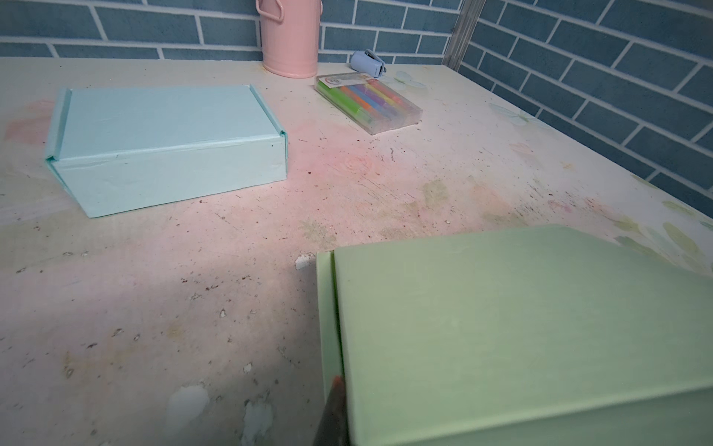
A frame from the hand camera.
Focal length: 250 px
What is the depth value of the box at (501,328)? (in cm)
It's 9.1 cm away.
What is the depth value of the point at (279,93)? (in cm)
It's 36.8 cm away.
What is the depth value of the point at (470,267)? (in cm)
It's 12.6 cm away.
What is the depth value of the point at (277,259)? (in cm)
It's 18.7 cm away.
What is the depth value of the point at (76,52)? (in cm)
It's 36.1 cm away.
What is the depth value of the point at (299,322)? (in cm)
It's 16.0 cm away.
